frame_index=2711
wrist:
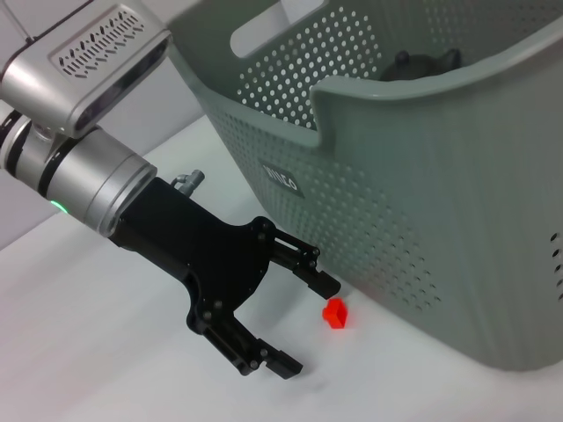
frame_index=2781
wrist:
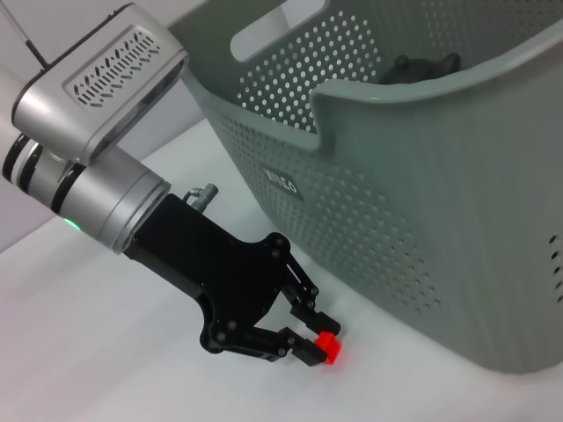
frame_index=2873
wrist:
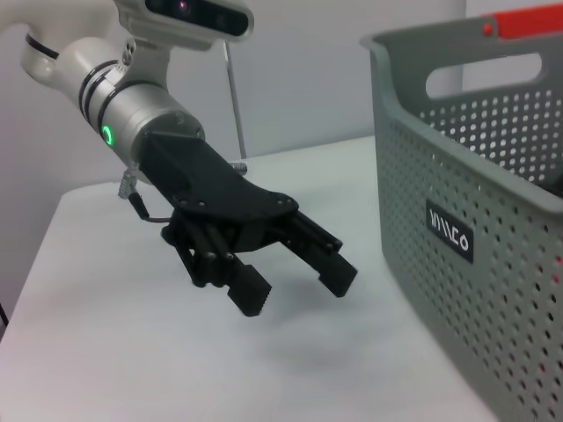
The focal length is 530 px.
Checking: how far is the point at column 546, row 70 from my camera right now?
Estimated at 47.4 cm.
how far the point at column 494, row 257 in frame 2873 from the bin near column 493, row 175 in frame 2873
roughly 4.8 cm
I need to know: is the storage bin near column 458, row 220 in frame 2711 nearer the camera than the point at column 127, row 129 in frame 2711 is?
yes
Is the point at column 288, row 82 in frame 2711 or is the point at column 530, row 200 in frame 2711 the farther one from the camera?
The point at column 288, row 82 in frame 2711, I'd say.
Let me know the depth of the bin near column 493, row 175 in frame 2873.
Looks like 25.4 cm.
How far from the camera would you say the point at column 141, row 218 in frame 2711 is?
Somewhere near 30.8 cm.
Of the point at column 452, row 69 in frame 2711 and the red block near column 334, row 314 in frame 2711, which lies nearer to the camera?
The red block near column 334, row 314 in frame 2711.
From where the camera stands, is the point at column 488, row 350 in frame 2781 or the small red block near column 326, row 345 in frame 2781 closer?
Going with the point at column 488, row 350 in frame 2781.
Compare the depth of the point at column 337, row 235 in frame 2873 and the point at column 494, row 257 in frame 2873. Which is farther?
The point at column 337, row 235 in frame 2873 is further away.
